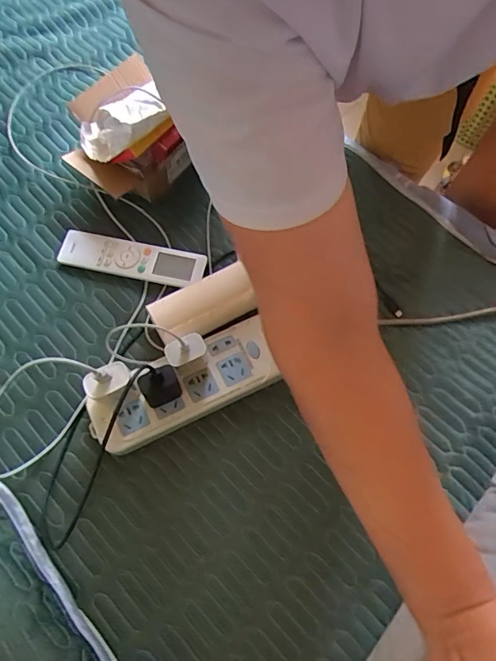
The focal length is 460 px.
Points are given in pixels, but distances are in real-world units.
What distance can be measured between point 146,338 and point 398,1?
44.3 centimetres

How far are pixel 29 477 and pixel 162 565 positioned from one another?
0.564 feet

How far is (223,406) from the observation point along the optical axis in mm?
533

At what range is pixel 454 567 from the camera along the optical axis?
0.308 metres

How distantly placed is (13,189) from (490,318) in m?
0.680

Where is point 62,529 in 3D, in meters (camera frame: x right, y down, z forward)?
(-0.196, 0.210, 0.484)

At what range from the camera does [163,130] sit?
58.8 centimetres

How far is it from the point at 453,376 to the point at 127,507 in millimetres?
411

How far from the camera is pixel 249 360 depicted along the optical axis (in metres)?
0.538

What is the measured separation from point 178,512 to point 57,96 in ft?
2.181

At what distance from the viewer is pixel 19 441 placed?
0.548 m

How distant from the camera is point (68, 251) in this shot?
60.6 centimetres

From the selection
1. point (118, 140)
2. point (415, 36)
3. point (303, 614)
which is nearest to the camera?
point (415, 36)

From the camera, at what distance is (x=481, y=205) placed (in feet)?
2.160

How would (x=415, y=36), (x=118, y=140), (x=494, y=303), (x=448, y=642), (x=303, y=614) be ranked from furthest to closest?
(x=494, y=303) → (x=118, y=140) → (x=303, y=614) → (x=448, y=642) → (x=415, y=36)

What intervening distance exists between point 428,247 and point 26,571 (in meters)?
0.605

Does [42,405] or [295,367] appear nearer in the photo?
[295,367]

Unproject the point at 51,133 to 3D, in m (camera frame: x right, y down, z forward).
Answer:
(-0.304, -0.304, 0.710)

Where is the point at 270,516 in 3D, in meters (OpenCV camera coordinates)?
(0.024, 0.198, 0.490)

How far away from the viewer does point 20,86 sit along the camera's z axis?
29.70 inches

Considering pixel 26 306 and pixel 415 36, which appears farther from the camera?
pixel 26 306

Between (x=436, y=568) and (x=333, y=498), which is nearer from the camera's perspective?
(x=436, y=568)

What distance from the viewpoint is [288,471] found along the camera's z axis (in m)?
0.500
